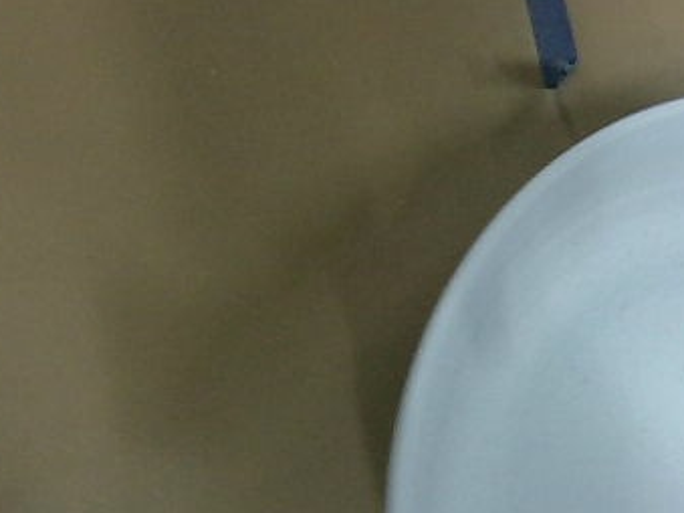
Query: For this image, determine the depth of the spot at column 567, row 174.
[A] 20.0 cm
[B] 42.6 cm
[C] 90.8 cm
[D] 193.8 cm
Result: A
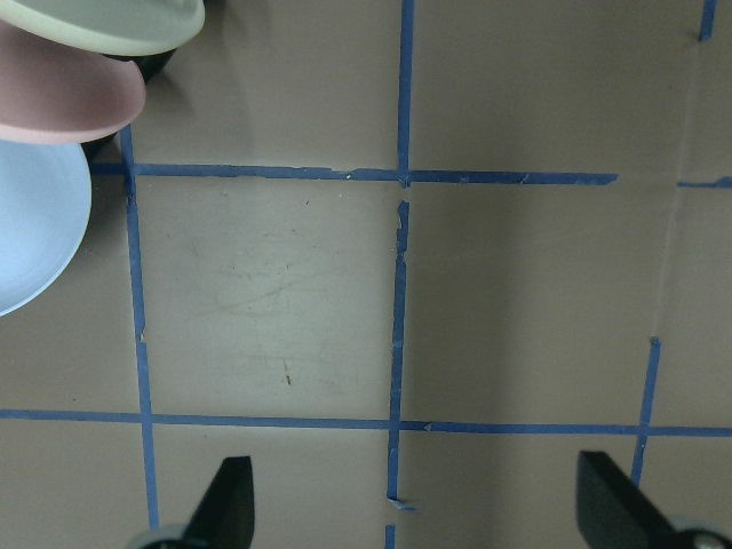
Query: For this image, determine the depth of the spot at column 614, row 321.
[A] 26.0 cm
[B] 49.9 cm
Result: B
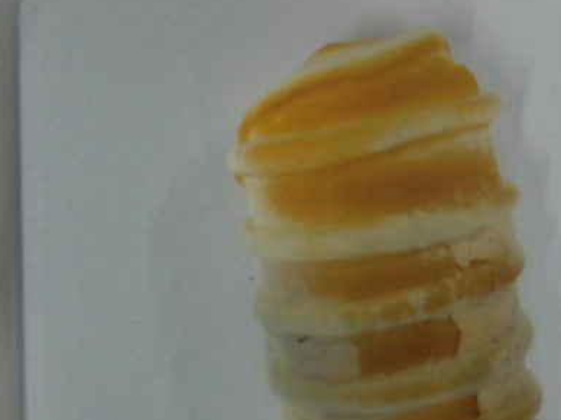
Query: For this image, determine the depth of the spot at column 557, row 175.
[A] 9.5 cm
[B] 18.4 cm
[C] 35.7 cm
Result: B
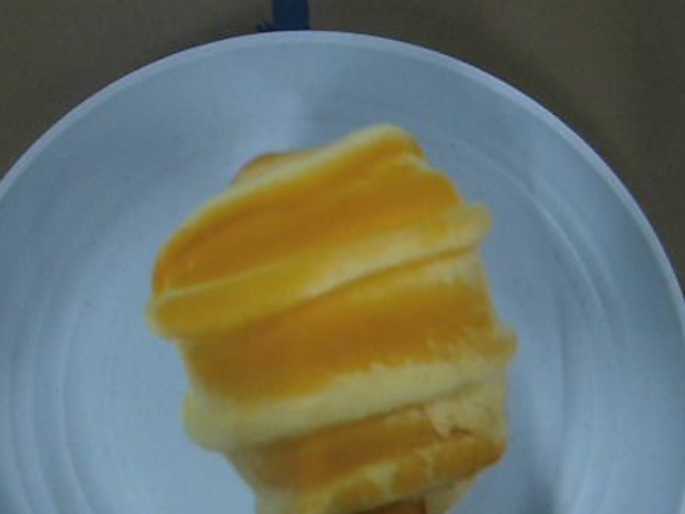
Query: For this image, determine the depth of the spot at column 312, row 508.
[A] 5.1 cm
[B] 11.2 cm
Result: B
